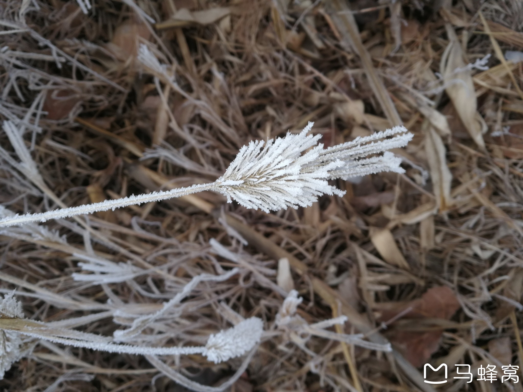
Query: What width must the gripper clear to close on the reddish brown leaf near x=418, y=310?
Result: 3.4 cm
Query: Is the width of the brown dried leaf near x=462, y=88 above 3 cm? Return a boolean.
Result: false
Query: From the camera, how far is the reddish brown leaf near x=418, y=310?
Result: 21.5 cm
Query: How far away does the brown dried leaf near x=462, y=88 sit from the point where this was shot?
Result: 21.7 cm
